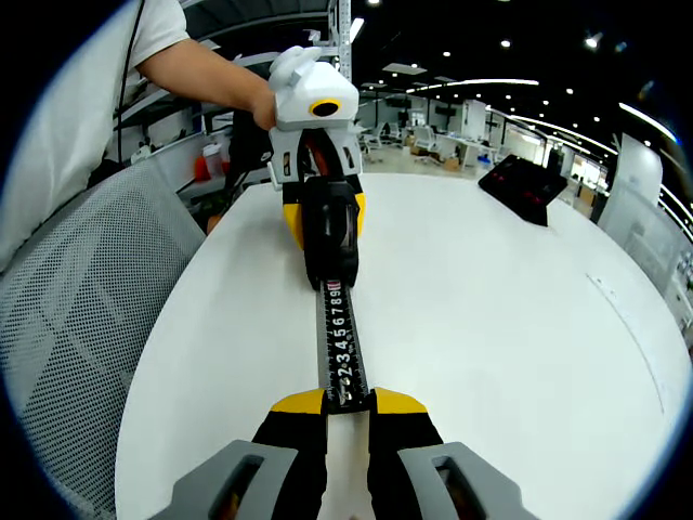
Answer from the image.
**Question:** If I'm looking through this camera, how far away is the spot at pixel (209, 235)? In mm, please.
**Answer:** 297mm.

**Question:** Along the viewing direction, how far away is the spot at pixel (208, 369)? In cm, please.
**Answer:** 13.2cm.

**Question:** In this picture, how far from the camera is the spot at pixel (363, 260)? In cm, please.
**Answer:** 23.3cm.

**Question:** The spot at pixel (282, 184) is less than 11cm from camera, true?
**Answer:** Nope.

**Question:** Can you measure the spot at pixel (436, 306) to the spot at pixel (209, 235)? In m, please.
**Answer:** 0.319m.

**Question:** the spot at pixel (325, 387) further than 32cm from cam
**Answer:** Nope.

